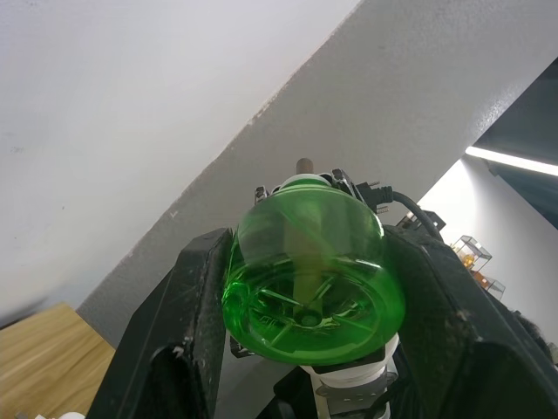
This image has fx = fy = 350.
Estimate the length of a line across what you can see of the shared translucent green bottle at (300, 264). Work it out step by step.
True size ≈ 4.8 cm
Endpoints: (278, 192), (330, 363)
Apparent size = √((330 − 278)² + (363 − 192)²) = 179 px
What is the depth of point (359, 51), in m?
0.690
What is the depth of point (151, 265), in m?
0.685
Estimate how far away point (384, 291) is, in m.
0.080
